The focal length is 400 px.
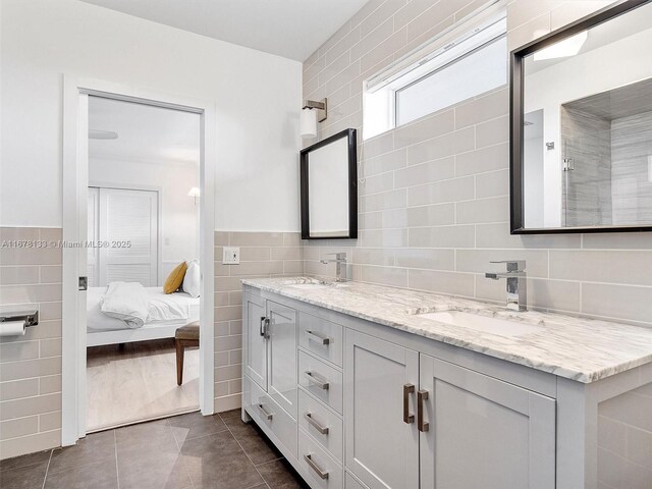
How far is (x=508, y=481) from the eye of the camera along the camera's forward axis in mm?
901

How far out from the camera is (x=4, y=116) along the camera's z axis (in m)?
2.08

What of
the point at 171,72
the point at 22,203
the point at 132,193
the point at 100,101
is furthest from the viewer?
the point at 132,193

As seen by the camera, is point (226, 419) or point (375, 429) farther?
point (226, 419)

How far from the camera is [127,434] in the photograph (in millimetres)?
2332

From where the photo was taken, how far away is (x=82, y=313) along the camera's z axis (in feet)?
7.47

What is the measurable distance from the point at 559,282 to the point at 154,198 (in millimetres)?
5852

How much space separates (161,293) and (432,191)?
3.87 m

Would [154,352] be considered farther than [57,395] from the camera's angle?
Yes

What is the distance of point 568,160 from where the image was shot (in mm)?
1281

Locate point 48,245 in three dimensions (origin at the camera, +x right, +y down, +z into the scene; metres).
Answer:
(-1.51, 0.00, 2.17)

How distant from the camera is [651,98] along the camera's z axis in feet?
3.58

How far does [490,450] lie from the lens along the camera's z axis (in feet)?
3.10

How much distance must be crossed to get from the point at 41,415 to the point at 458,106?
2.65 metres

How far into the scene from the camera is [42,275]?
2.16 meters

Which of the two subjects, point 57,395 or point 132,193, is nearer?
point 57,395

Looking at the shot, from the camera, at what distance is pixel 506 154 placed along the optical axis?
1.52 m

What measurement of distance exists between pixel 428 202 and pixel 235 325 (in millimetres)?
1576

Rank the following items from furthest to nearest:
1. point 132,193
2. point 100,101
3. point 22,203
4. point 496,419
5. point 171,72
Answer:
point 132,193
point 100,101
point 171,72
point 22,203
point 496,419

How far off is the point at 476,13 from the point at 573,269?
3.70 ft

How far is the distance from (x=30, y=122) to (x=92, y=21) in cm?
70

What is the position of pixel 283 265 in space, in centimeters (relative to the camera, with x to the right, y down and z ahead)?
(-31, 15, 291)

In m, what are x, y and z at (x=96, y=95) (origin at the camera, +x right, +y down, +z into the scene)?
(-1.36, -0.88, 2.35)
